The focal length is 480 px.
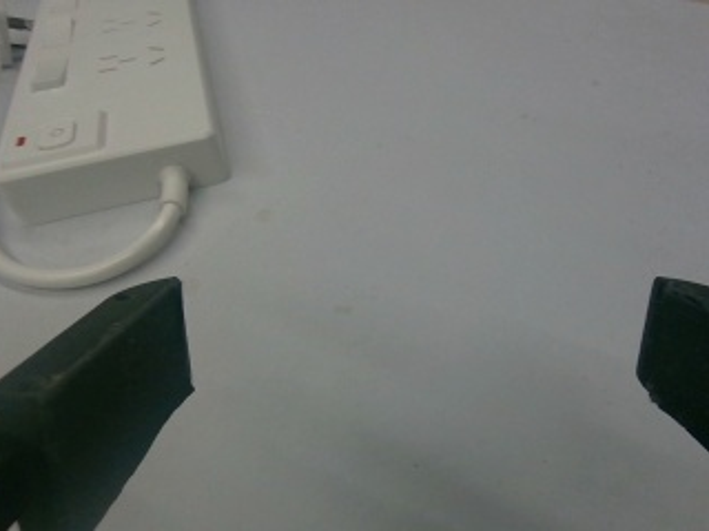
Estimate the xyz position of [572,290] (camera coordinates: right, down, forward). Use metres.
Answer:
(0.077, 0.009, 0.168)

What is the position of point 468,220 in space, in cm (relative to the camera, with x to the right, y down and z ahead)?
(4.6, -1.8, 19.3)

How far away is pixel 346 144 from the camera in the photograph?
228mm

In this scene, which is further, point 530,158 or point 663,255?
point 530,158

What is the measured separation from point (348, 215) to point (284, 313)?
5.2 centimetres

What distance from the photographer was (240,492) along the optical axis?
13.2 centimetres

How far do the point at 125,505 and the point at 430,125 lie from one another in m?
0.197

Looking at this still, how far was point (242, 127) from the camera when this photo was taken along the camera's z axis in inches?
9.46

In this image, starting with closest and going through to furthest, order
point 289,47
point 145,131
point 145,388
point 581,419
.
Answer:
point 145,388
point 581,419
point 145,131
point 289,47

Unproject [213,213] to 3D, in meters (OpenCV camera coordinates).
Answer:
(-0.058, -0.022, 0.202)

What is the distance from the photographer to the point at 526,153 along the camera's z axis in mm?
218

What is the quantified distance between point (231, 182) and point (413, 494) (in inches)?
5.80

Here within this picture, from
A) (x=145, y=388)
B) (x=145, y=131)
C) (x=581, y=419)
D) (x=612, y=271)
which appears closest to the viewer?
(x=145, y=388)

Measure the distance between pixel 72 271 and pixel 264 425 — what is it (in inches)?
3.75

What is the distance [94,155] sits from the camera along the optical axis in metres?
0.191

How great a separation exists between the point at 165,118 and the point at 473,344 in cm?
15.5

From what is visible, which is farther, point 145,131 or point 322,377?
point 145,131

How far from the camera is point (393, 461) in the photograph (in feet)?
0.444

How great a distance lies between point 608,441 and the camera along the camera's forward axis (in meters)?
0.135

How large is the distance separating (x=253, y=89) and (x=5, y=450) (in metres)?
0.237

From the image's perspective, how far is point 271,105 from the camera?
9.94 inches

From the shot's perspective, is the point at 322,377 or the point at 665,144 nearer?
the point at 322,377

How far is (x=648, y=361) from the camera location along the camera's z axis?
0.287 ft
